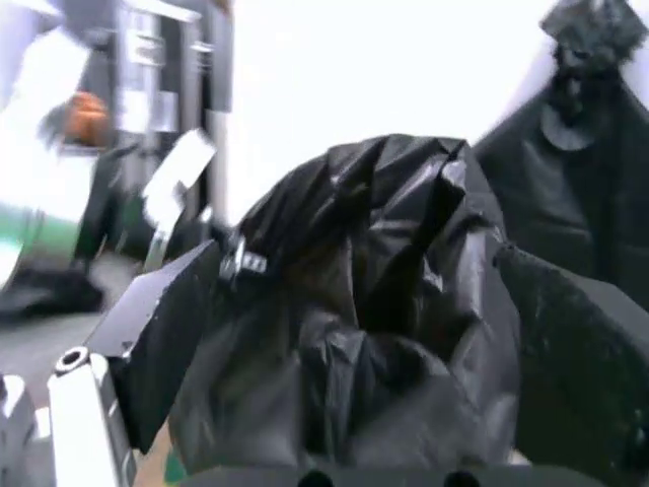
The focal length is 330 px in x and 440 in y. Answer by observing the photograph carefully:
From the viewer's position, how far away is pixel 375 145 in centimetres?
32.1

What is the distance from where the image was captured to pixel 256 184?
2.715ft

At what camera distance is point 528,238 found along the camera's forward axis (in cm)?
38.8

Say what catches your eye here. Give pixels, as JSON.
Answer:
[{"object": "bag", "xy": [376, 305]}]

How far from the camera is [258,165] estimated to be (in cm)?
82.1
